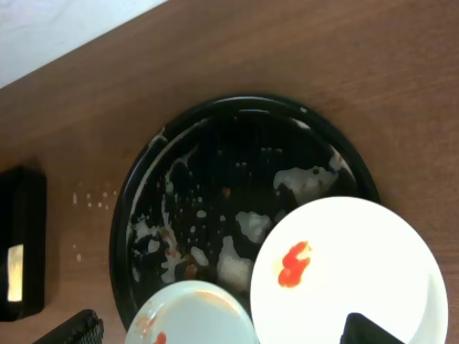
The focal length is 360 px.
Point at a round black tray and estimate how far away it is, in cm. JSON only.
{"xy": [206, 167], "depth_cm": 46.7}
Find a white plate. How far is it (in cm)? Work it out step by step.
Position in the image: (371, 277)
Opposite edges: (254, 324), (435, 260)
Apparent span = sqrt((435 - 254)**2 + (324 - 260)**2) = 192 px
True span ~ 18.1 cm
Distance = focal length * true span / apparent span = 360 * 18.1 / 192 = 33.9 cm
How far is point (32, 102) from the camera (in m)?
0.733
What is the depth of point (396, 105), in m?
0.357
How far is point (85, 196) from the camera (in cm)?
59.6
